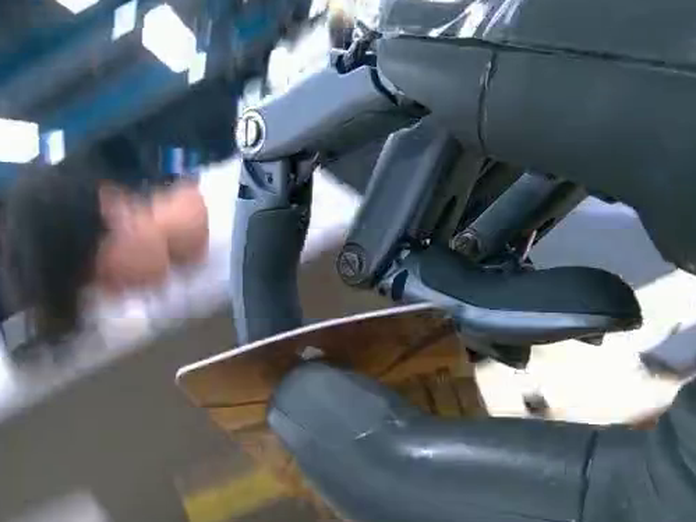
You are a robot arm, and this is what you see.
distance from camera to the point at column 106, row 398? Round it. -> 35 centimetres
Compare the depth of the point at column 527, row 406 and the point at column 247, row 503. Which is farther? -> The point at column 527, row 406
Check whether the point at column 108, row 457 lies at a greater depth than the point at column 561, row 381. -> No
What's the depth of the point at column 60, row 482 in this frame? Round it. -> 37 centimetres
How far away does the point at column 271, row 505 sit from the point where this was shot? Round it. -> 42 centimetres
